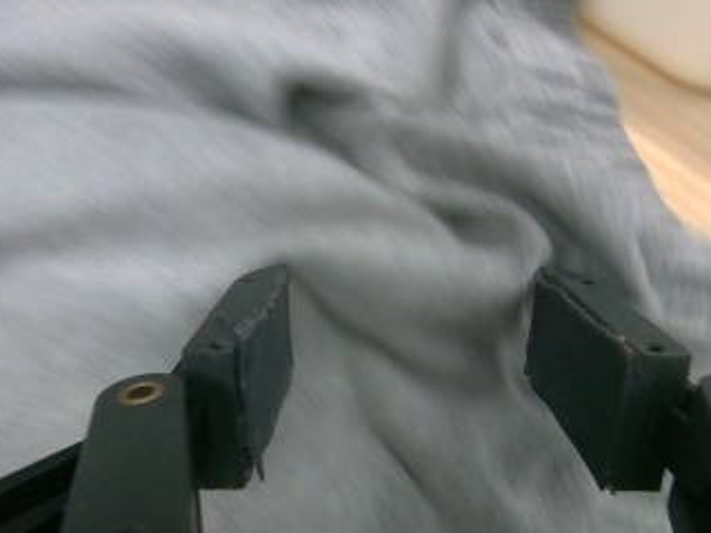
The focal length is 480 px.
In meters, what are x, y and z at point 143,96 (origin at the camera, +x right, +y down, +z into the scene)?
(-0.063, -0.051, 0.144)

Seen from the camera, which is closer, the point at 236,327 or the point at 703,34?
the point at 236,327

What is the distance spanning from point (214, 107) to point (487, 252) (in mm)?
90

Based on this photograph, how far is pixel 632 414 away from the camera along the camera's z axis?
70 millimetres

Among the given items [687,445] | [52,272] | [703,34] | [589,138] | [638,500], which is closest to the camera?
[687,445]

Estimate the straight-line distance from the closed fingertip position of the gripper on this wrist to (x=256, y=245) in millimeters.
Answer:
42

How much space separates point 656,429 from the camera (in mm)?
70

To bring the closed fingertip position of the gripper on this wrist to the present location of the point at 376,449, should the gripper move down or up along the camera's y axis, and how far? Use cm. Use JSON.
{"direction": "down", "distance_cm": 3.2}

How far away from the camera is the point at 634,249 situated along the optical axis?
0.379ft

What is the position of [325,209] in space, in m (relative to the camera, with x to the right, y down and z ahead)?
(-0.008, -0.015, 0.127)

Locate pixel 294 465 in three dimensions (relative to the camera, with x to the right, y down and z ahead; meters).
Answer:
(-0.013, 0.043, 0.104)

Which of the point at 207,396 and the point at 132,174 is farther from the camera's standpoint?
the point at 132,174

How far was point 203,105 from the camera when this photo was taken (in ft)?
0.474

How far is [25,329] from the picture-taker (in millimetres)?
113

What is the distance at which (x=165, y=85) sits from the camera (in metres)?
0.145

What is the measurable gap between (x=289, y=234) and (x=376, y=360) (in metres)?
0.039

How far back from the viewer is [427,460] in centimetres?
10.3

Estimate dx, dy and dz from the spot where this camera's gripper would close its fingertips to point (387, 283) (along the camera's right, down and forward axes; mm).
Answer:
(-3, -5, 4)

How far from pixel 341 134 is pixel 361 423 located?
0.262 feet

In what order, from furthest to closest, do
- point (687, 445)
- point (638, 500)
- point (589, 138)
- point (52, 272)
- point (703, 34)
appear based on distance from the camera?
point (703, 34)
point (589, 138)
point (52, 272)
point (638, 500)
point (687, 445)

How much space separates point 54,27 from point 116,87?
29mm

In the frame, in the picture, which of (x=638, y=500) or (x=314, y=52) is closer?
(x=638, y=500)

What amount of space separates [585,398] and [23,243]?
5.15 inches

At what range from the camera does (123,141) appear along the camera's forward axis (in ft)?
0.445

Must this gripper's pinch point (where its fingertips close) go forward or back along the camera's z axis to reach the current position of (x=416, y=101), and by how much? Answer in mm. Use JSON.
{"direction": "forward", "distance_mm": 28}

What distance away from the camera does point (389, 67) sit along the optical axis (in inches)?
5.82
